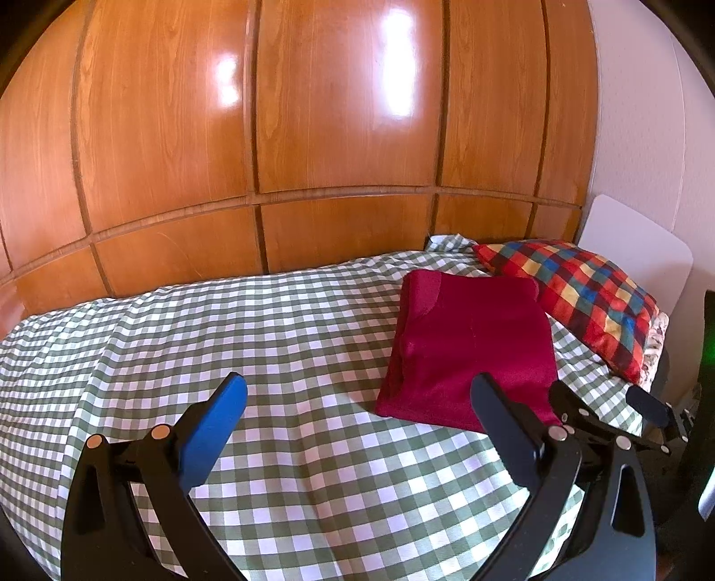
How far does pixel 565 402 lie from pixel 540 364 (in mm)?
202

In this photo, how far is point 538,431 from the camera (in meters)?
0.064

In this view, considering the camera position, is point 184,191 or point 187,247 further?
point 187,247

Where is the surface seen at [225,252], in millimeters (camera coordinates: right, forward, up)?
(-253, 481, 92)

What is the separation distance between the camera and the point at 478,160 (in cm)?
53.8

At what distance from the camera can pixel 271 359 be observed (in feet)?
1.020

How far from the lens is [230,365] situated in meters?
0.296

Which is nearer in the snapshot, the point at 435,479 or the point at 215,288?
the point at 435,479

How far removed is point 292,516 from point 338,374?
6.36 inches

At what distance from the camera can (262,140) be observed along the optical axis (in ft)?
1.288

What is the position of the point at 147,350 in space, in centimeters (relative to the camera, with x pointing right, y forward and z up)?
(-29.8, 30.4, -7.0)

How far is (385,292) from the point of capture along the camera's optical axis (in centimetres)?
44.5

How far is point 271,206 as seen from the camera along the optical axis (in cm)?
46.6

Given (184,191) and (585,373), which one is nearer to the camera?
(585,373)

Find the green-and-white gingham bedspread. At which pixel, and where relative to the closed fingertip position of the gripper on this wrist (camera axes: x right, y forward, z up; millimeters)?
[277, 340], offset (-102, 212, -16)

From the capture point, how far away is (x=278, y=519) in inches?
6.37

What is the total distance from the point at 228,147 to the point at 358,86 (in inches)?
9.91

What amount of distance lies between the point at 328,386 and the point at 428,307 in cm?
14.7
